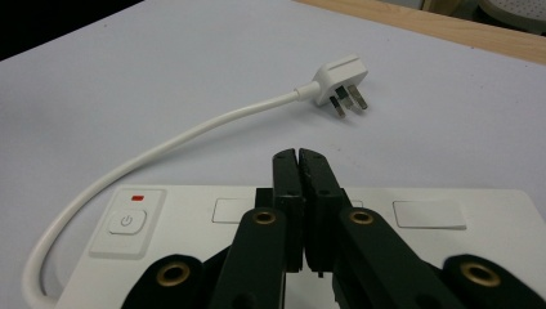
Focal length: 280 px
distance camera the spot at pixel [395, 74]
Give it in millimeters. Digits only. 239
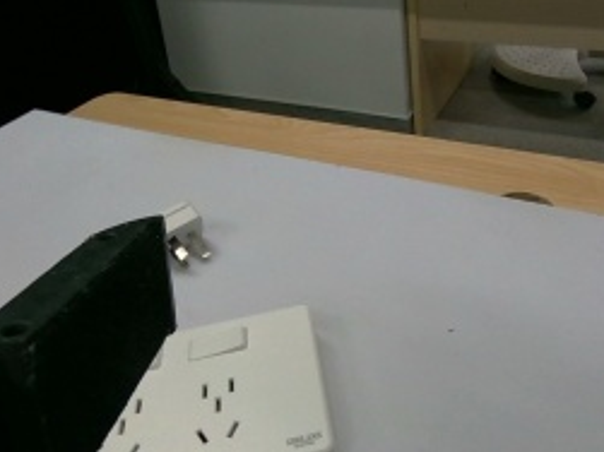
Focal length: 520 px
distance camera the spot at pixel [128, 335]
Give it in millimeters. Digits only. 82
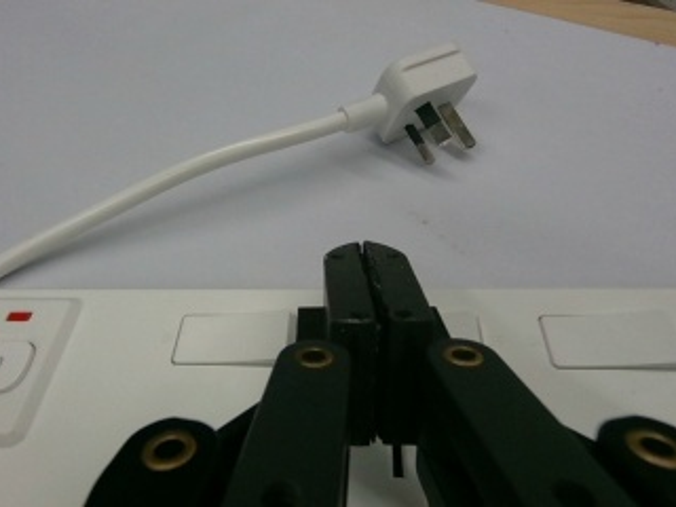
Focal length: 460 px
distance camera the spot at pixel [355, 191]
Give it in millimeters. Digits only. 178
